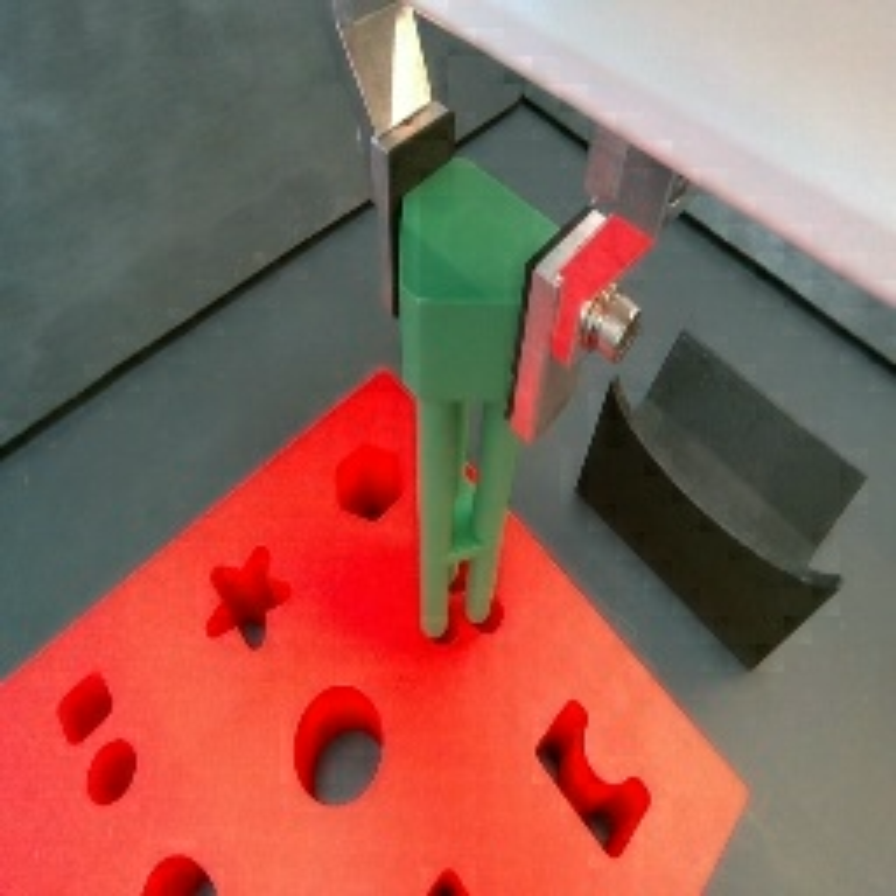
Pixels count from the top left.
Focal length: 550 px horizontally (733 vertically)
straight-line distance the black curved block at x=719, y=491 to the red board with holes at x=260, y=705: 10.7 inches
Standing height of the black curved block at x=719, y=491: 2.5 inches
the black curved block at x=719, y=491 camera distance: 13.0 inches
